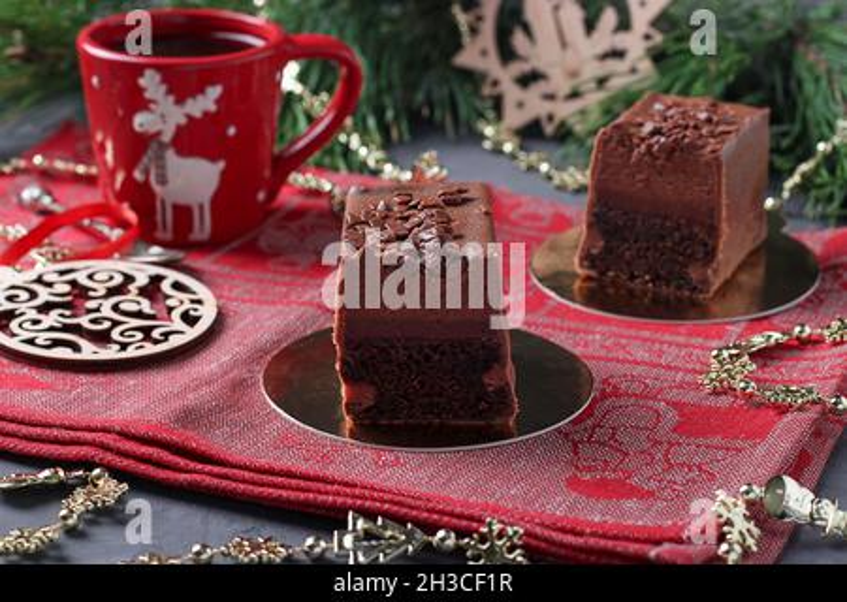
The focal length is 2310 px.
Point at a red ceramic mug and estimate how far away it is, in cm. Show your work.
Location: (202, 119)
Edge pixels: (96, 149), (360, 70)
Size in the image = √((360 − 96)² + (149 − 70)²) = 276 px
Physical size ≈ 10.4 cm
Depth = focal length × physical size / size in the image = 2310 × 10.4 / 276 = 87.0 cm
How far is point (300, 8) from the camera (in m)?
1.010
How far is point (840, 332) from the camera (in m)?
0.805
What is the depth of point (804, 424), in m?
0.738
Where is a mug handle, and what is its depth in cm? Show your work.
Location: (332, 110)
Edge pixels: (277, 190), (337, 40)
Size in the image = √((337 − 277)² + (190 − 40)²) = 162 px
Physical size ≈ 6.4 cm
Depth = focal length × physical size / size in the image = 2310 × 6.4 / 162 = 91.3 cm
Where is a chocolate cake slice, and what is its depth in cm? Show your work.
Location: (420, 330)
Edge pixels: (407, 185), (431, 422)
Size in the image = √((431 − 407)² + (422 − 185)²) = 238 px
Physical size ≈ 7.7 cm
Depth = focal length × physical size / size in the image = 2310 × 7.7 / 238 = 74.7 cm
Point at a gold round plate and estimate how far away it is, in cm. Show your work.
Location: (322, 397)
Edge pixels: (266, 394), (590, 397)
Size in the image = √((590 − 266)² + (397 − 394)²) = 324 px
Physical size ≈ 10.7 cm
Depth = focal length × physical size / size in the image = 2310 × 10.7 / 324 = 76.3 cm
